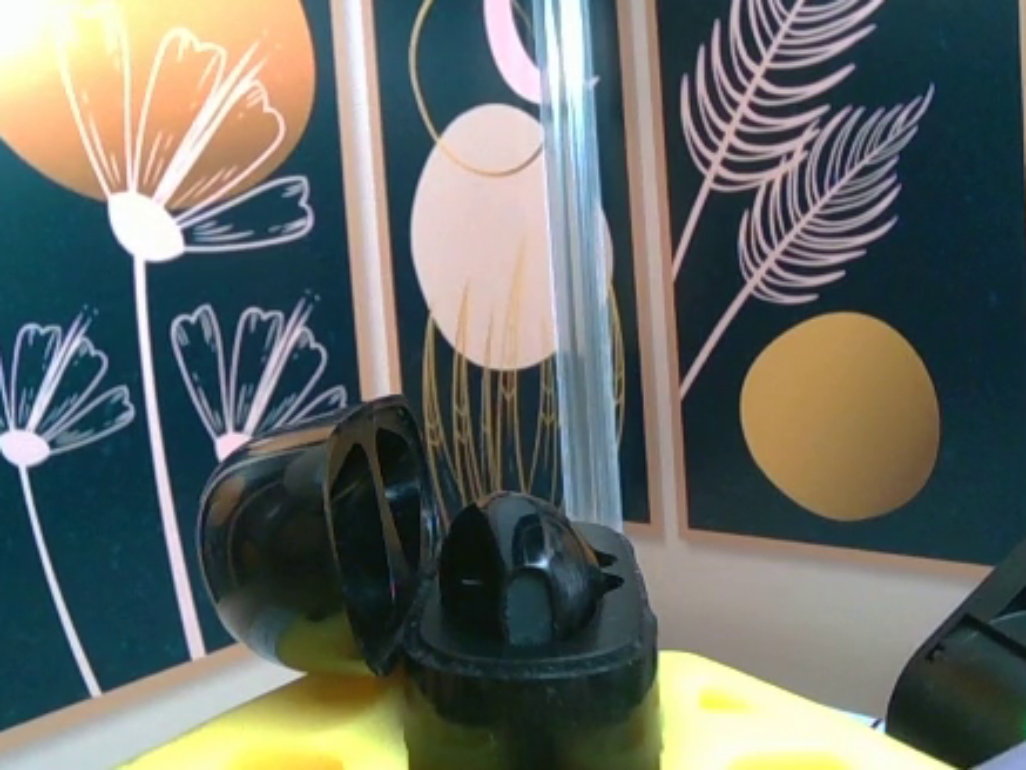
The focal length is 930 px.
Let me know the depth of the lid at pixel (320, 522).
0.073 m

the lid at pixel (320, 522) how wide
0.023 m

